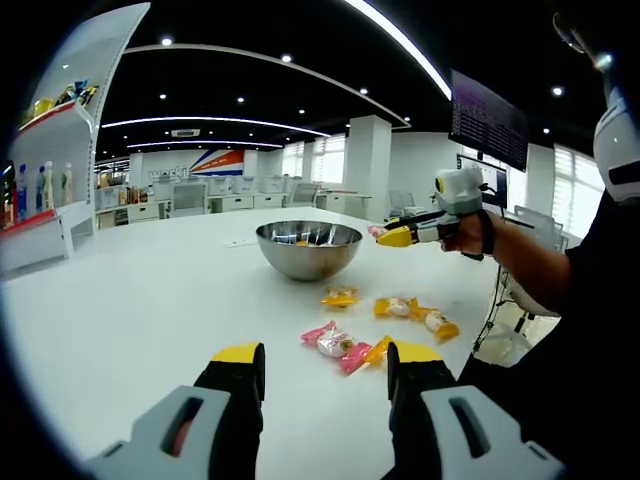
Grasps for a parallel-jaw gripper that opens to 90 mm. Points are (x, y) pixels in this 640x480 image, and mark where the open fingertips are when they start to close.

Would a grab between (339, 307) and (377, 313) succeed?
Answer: No

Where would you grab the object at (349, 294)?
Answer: [[322, 297], [359, 301]]

